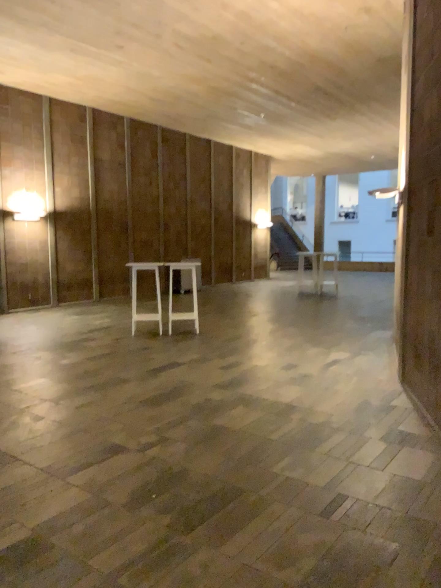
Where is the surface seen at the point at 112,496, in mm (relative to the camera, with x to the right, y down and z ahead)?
(-662, 1239, 2994)

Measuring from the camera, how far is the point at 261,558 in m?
2.42

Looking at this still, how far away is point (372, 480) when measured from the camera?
318 centimetres

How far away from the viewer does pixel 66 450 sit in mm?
3639

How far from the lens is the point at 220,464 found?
341 centimetres

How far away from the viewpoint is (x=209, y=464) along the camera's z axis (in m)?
3.41

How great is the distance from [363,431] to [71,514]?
2.29 meters

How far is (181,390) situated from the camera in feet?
16.4

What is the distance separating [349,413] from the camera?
4320mm

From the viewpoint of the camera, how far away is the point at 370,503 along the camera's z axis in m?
2.91

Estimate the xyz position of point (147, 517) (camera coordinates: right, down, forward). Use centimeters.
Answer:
(-42, 127, 278)

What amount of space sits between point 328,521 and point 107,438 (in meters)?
1.85

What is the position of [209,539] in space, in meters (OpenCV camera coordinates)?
(-0.06, 1.29, 2.57)

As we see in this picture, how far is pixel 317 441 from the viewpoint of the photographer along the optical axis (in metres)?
3.78
